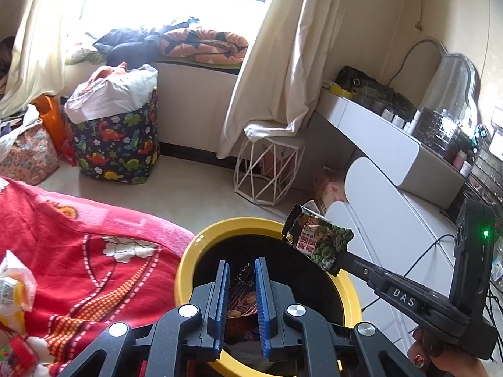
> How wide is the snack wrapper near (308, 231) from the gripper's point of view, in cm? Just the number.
4.4
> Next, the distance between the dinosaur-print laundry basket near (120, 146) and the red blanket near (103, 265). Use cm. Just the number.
92.4
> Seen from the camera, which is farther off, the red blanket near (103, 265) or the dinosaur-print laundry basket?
dinosaur-print laundry basket
